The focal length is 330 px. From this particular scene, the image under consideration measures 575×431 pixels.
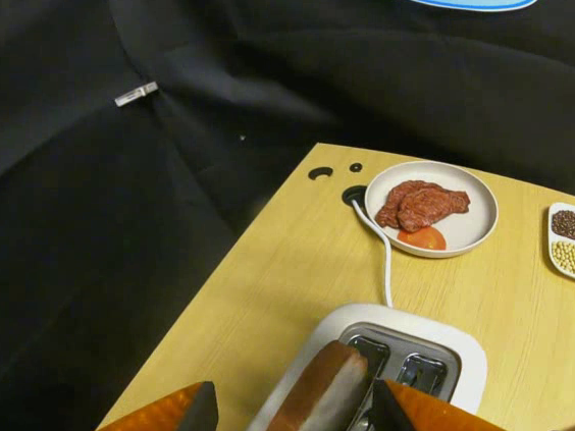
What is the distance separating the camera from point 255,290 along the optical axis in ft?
1.435

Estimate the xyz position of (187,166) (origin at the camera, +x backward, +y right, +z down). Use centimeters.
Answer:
(-80.8, -25.0, -14.5)

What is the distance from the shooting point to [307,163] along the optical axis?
0.661 meters

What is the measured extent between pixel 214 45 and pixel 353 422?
76.5cm

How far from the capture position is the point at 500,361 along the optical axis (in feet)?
0.908

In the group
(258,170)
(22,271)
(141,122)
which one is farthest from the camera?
(258,170)

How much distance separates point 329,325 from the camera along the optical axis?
20.2 centimetres

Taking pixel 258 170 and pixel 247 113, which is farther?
pixel 258 170

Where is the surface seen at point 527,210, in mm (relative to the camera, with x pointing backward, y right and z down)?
(-437, 382, -24)

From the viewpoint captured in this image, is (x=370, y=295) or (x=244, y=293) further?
(x=244, y=293)

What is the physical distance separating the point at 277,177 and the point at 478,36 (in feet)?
2.026

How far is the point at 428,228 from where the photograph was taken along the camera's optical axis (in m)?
0.448

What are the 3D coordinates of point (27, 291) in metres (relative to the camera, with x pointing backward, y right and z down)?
(-0.471, -0.492, 0.142)

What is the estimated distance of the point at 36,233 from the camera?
495 mm

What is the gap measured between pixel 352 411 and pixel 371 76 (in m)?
0.596

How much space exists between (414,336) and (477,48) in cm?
51.3

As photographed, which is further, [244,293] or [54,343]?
[54,343]

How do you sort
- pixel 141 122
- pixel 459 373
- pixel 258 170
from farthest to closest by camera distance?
pixel 258 170 > pixel 141 122 > pixel 459 373

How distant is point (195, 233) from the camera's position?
0.842 metres

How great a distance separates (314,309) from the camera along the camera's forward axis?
394 mm

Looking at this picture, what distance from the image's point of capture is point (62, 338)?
20.72 inches

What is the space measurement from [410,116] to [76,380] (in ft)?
3.042

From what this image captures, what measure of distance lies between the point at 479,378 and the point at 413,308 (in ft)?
0.703
